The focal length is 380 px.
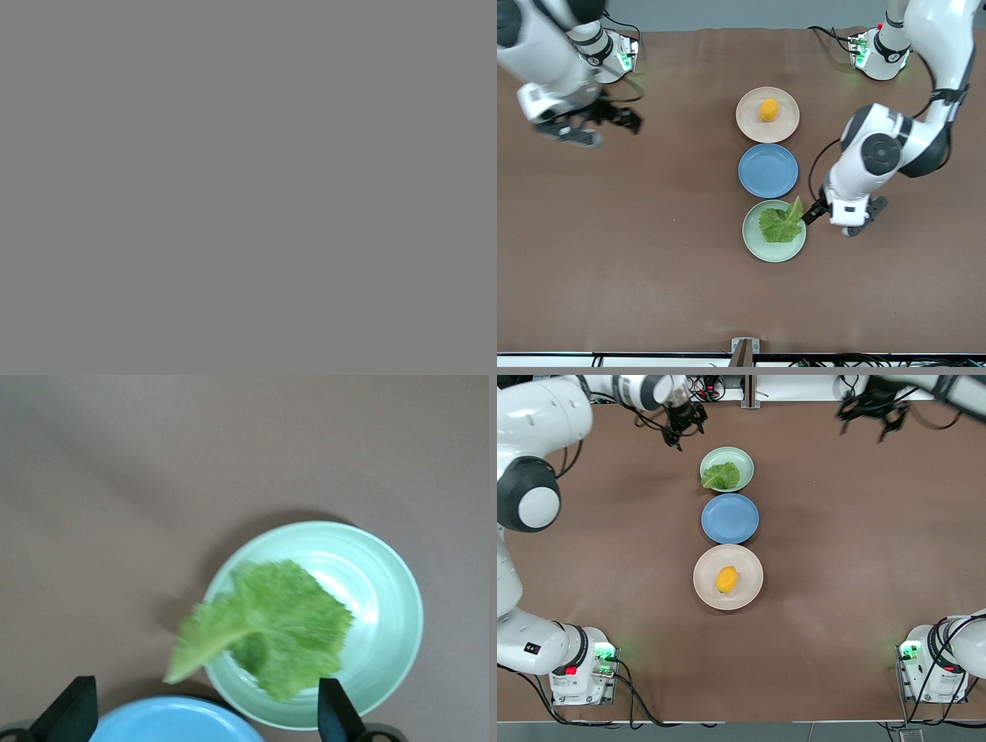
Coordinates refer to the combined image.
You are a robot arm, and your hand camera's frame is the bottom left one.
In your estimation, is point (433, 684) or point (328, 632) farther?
point (433, 684)

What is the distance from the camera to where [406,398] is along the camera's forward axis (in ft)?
1.062

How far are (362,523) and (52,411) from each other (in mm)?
284

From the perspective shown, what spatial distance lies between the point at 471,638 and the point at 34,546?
42.6 cm

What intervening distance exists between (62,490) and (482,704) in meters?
0.465

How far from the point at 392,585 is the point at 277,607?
10.6cm

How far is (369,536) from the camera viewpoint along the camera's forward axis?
0.317 m

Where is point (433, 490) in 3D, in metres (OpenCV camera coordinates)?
(0.171, -0.062, 0.344)

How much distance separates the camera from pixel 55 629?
0.343 m

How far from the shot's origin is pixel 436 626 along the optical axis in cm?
37.5

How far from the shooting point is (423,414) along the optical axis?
1.075 feet

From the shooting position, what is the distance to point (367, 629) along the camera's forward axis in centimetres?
36.2

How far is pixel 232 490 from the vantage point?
329mm

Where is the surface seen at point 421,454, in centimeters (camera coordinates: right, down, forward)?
(15.6, -9.1, 33.6)

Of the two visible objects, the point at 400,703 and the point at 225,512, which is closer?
the point at 225,512

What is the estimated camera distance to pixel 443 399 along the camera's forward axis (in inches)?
12.86
